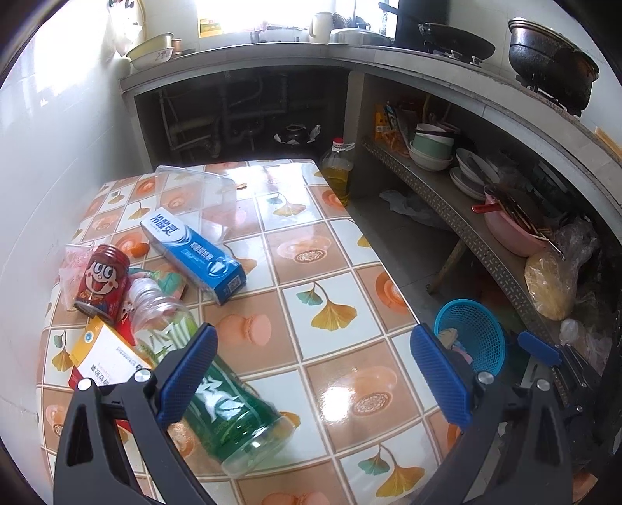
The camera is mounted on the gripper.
**Question:** Give an estimate of the distance between the tiled table at x=331, y=280 and the blue toothpaste box at x=193, y=255. Roughly is fine. Don't use digits.
**Answer:** One hundred seventy-five millimetres

**Question:** What distance is there between point x=280, y=327 and the green plastic bottle at x=218, y=392? Roughly is fine. Don't use digits.
**Answer:** One hundred fifteen millimetres

**Question:** Do you think the tiled table at x=331, y=280 or the green plastic bottle at x=218, y=392 is closer to the camera?
**Answer:** The green plastic bottle

